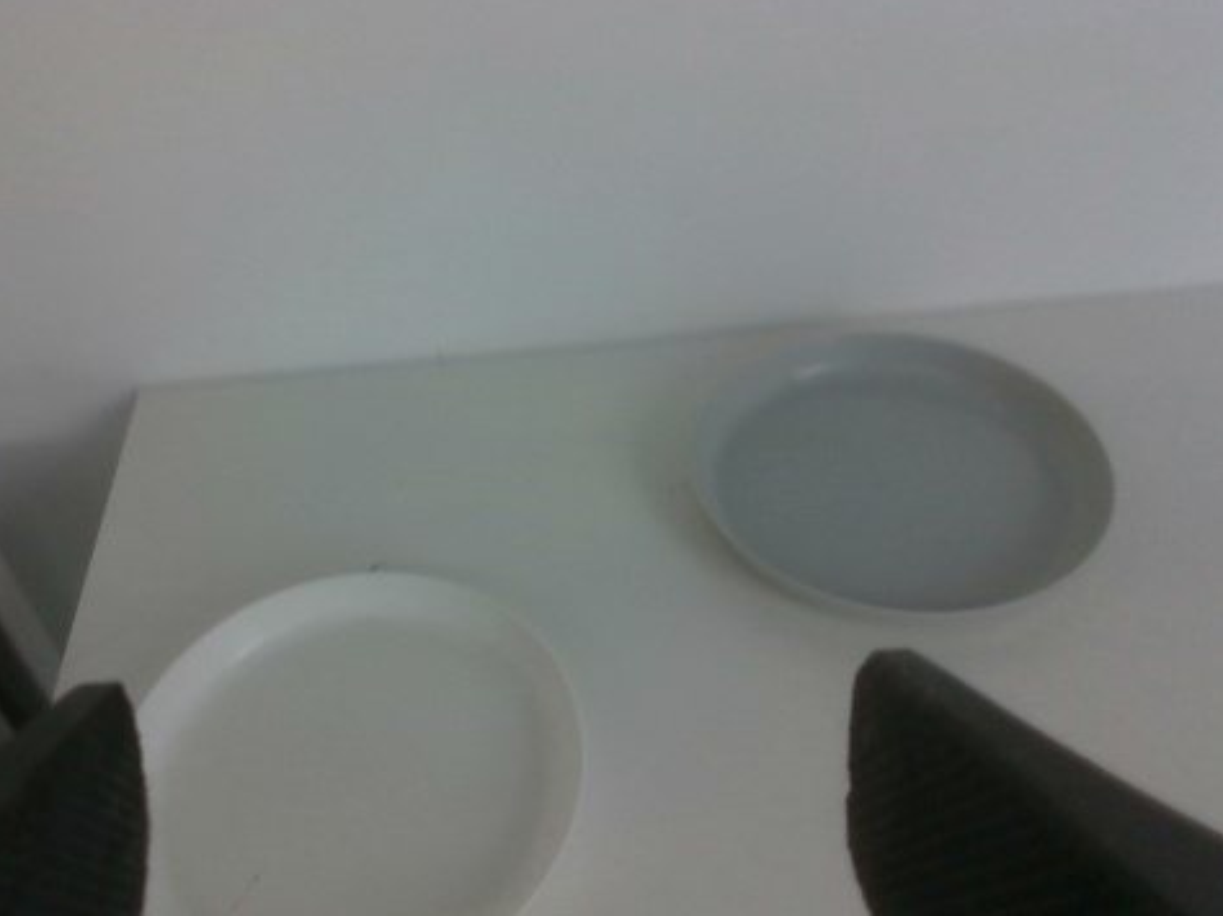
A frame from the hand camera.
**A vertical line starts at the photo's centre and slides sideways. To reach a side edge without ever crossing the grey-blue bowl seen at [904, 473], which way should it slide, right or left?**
Left

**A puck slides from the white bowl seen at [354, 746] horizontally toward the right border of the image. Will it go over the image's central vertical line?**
Yes

